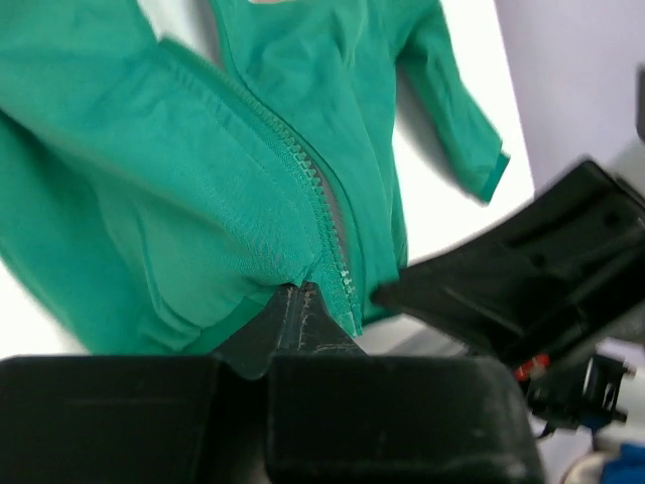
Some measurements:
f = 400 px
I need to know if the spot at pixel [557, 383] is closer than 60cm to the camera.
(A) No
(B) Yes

B

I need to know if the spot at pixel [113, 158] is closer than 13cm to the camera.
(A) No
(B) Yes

A

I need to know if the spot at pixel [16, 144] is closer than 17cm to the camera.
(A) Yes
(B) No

B

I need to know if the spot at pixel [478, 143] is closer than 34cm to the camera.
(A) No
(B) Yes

A

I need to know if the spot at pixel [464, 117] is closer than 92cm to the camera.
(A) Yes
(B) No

A

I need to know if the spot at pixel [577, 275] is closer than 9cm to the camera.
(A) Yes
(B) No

B

